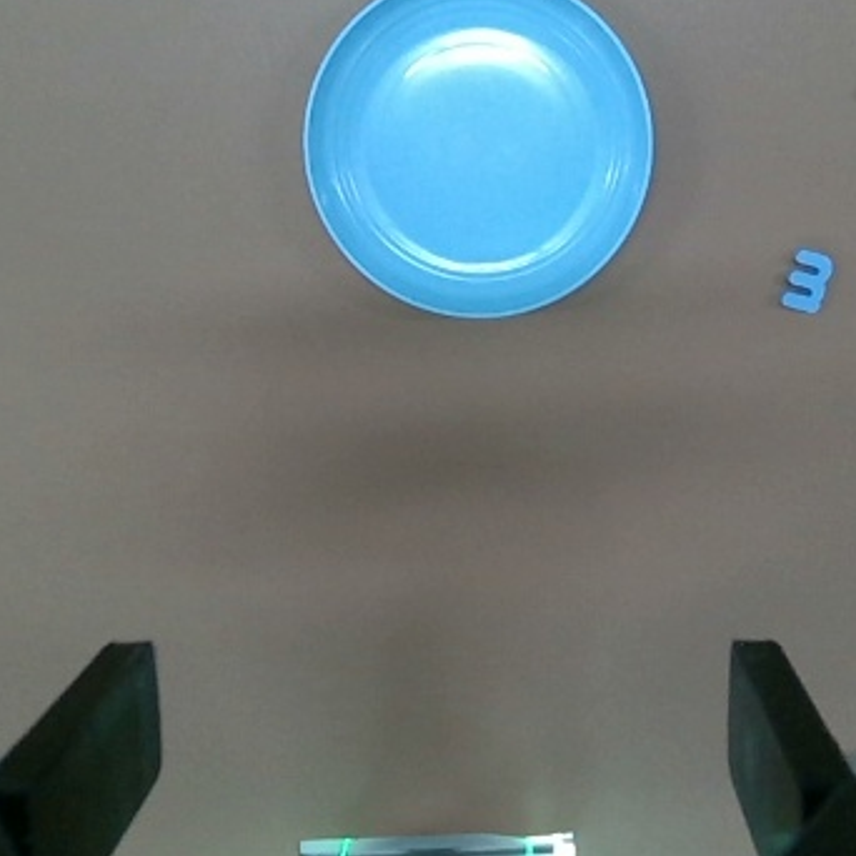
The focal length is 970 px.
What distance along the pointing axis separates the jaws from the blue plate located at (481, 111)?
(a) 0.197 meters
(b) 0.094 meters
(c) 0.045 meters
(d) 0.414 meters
(d) 0.414 meters
